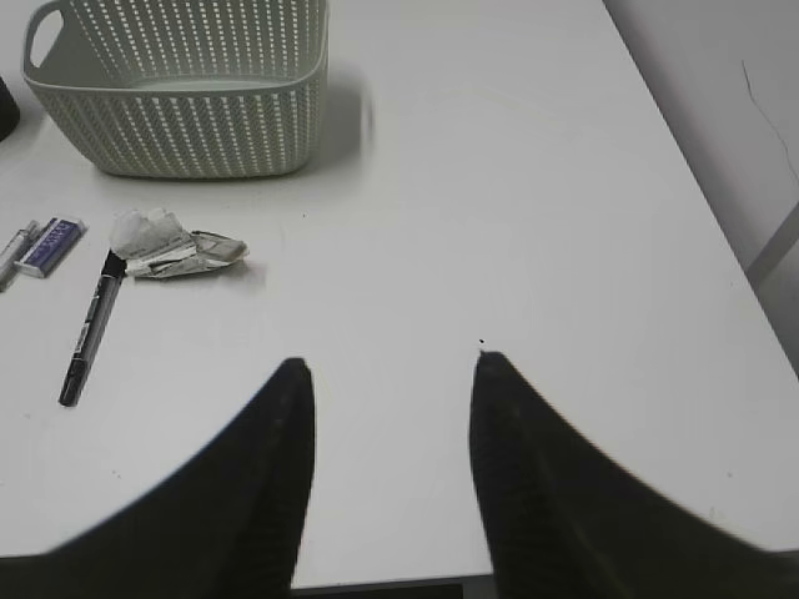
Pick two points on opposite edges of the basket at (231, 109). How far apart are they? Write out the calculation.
True size ≈ 18.7 cm
Opposite edges: (33, 89), (325, 89)
Apparent size = 325 - 33 = 292 px
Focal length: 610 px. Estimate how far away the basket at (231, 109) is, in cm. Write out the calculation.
Depth = focal length × true size / apparent size = 610 × 18.7 / 292 = 39.1 cm
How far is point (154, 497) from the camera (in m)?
0.074
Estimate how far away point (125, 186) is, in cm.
46.3
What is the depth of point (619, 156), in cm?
48.8
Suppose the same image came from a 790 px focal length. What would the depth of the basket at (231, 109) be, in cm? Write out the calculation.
Depth = focal length × true size / apparent size = 790 × 18.7 / 292 = 50.6 cm
